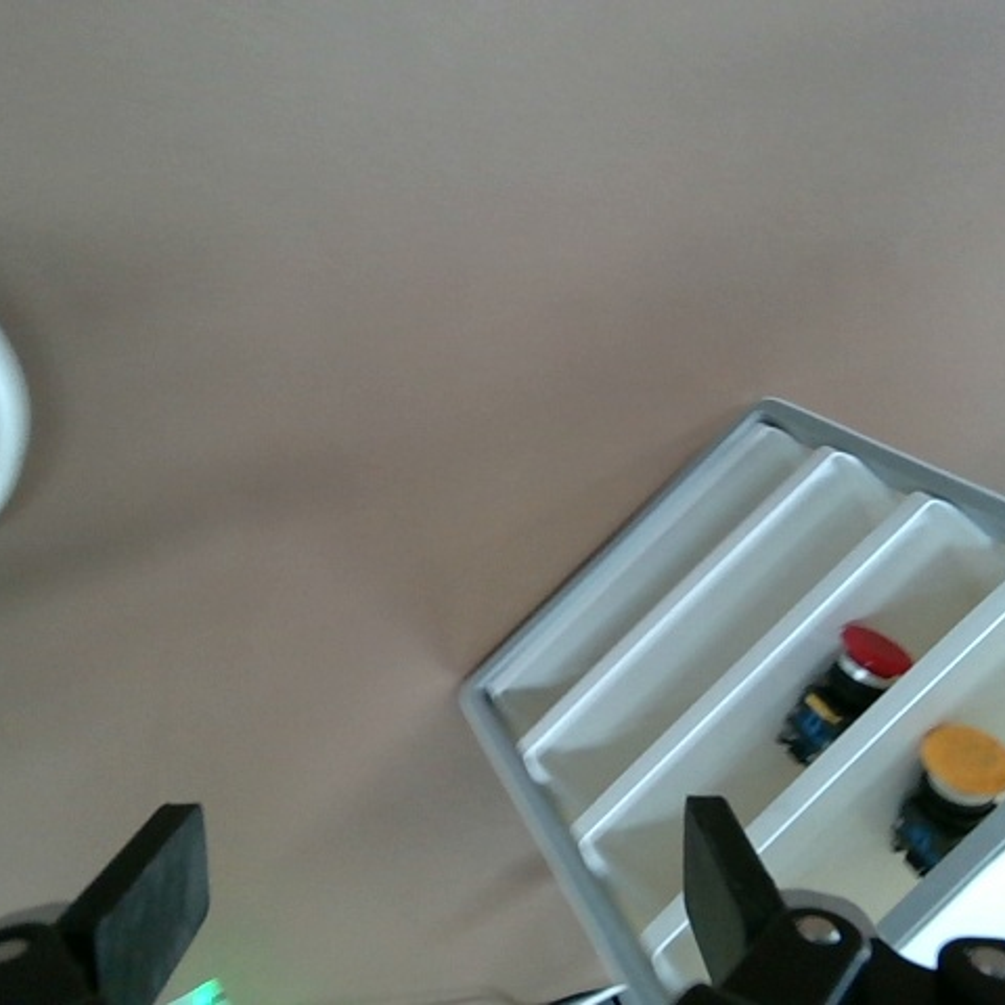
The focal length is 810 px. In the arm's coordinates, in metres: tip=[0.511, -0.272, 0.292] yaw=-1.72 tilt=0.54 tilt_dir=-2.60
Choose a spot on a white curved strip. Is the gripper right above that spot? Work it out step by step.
White curved strip: pixel (5, 428)
Going straight down, the gripper lands at: (263, 378)
Gap right in the image ≈ -0.116 m
Gap up in the image ≈ -0.001 m
Image right, in the arm's axes = (cos(yaw), sin(yaw)) = (cos(-1.72), sin(-1.72)) = (-0.149, -0.989)
Image up, in the arm's axes = (-sin(yaw), cos(yaw)) = (0.989, -0.149)
Move = gap right × image right + gap up × image up = -0.116 × (-0.149, -0.989) + (-0.001) × (0.989, -0.149) = (0.016, 0.115) m
Target = tip + move = (0.511, -0.272) + (0.016, 0.115) = (0.527, -0.157) m
Distance to move = √(0.016² + 0.115²) = 0.116 m
Lined up (within 0.02 m)? 0.116 ≥ 0.02, so no
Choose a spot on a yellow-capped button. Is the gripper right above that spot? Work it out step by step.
Yellow-capped button: pixel (962, 765)
Going straight down, the gripper lands at: (263, 378)
Gap right in the image ≈ 0.246 m
Gap up in the image ≈ -0.136 m
Image right, in the arm's axes = (cos(yaw), sin(yaw)) = (cos(-1.72), sin(-1.72)) = (-0.149, -0.989)
Image up, in the arm's axes = (-sin(yaw), cos(yaw)) = (0.989, -0.149)
Move = gap right × image right + gap up × image up = 0.246 × (-0.149, -0.989) + (-0.136) × (0.989, -0.149) = (-0.171, -0.223) m
Target = tip + move = (0.511, -0.272) + (-0.171, -0.223) = (0.340, -0.495) m
Distance to move = √((-0.171)² + (-0.223)²) = 0.281 m
Lined up (within 0.02 m)? 0.281 ≥ 0.02, so no
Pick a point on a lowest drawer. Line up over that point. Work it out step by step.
Lowest drawer: pixel (660, 566)
Going straight down, the gripper lands at: (263, 378)
Gap right in the image ≈ 0.221 m
Gap up in the image ≈ -0.147 m
Image right, in the arm's axes = (cos(yaw), sin(yaw)) = (cos(-1.72), sin(-1.72)) = (-0.149, -0.989)
Image up, in the arm's axes = (-sin(yaw), cos(yaw)) = (0.989, -0.149)
Move = gap right × image right + gap up × image up = 0.221 × (-0.149, -0.989) + (-0.147) × (0.989, -0.149) = (-0.178, -0.197) m
Target = tip + move = (0.511, -0.272) + (-0.178, -0.197) = (0.333, -0.469) m
Distance to move = √((-0.178)² + (-0.197)²) = 0.266 m
Already lined up (within 0.02 m)? 0.266 ≥ 0.02, so no
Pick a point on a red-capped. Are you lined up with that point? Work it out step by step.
Red-capped: pixel (865, 660)
Going straight down, the gripper lands at: (263, 378)
Gap right in the image ≈ 0.256 m
Gap up in the image ≈ -0.132 m
Image right, in the arm's axes = (cos(yaw), sin(yaw)) = (cos(-1.72), sin(-1.72)) = (-0.149, -0.989)
Image up, in the arm's axes = (-sin(yaw), cos(yaw)) = (0.989, -0.149)
Move = gap right × image right + gap up × image up = 0.256 × (-0.149, -0.989) + (-0.132) × (0.989, -0.149) = (-0.169, -0.234) m
Target = tip + move = (0.511, -0.272) + (-0.169, -0.234) = (0.342, -0.506) m
Distance to move = √((-0.169)² + (-0.234)²) = 0.289 m
Lined up (within 0.02 m)? 0.289 ≥ 0.02, so no
